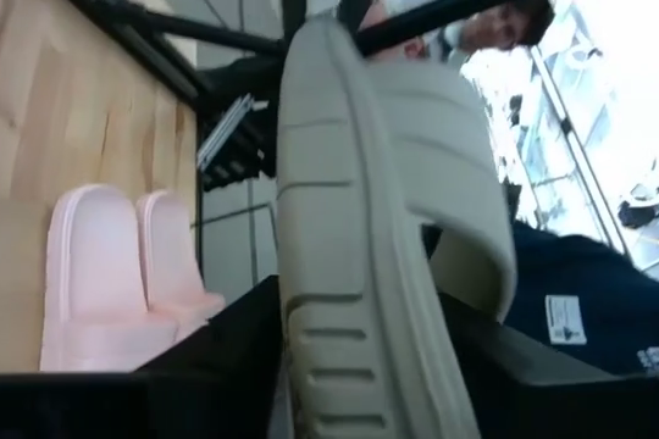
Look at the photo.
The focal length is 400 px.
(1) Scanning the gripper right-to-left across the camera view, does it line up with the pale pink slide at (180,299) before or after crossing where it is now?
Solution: after
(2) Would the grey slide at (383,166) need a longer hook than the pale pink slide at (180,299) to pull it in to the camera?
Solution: no
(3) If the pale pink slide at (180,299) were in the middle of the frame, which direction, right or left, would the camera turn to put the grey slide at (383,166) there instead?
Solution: right
